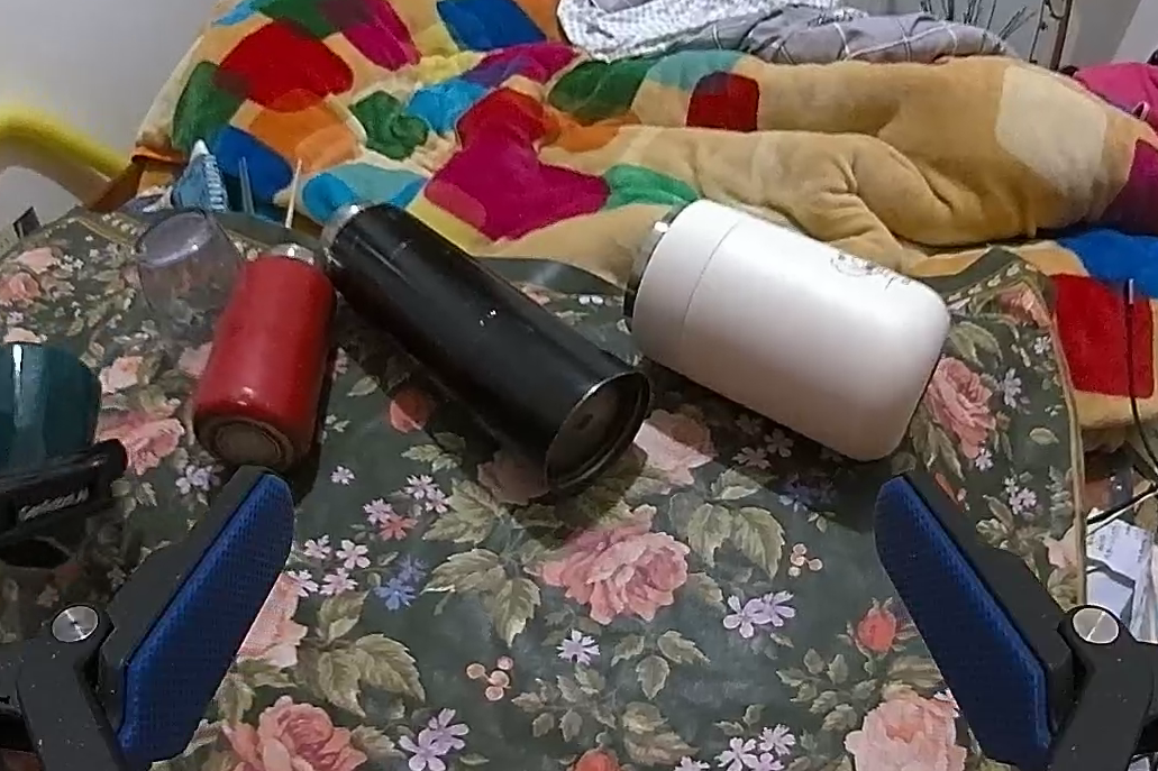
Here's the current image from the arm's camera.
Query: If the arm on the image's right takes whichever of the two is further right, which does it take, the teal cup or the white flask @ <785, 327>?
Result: the white flask
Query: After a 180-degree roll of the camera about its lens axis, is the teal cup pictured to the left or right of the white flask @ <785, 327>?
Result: right
